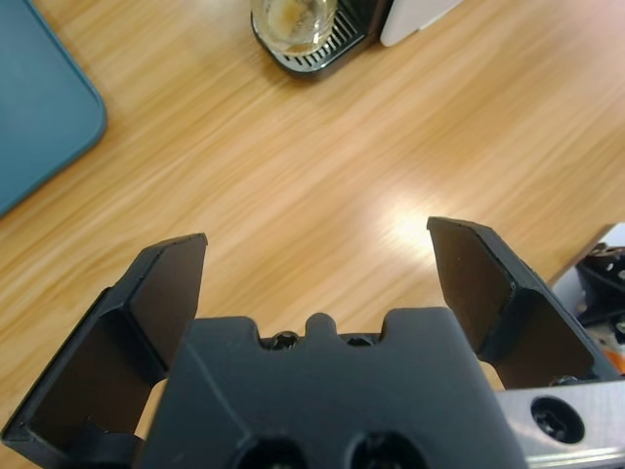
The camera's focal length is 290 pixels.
The little dark coffee seen at 290,21 and the surface at 468,45 are 0.19 meters apart.
Along the camera's viewing axis, the surface at 468,45 is 0.28 meters out.
The nearer to the camera, of the surface at 141,71 and the little dark coffee seen at 290,21, is the little dark coffee seen at 290,21.
The surface at 171,342 sits 0.09 meters from the camera.
The real-world distance between the surface at 245,91 and the surface at 171,342 is approximately 0.25 meters.
The camera sees the surface at 499,204 at a depth of 0.28 meters.
Seen from the camera, the surface at 205,171 lies at a depth of 0.26 meters.
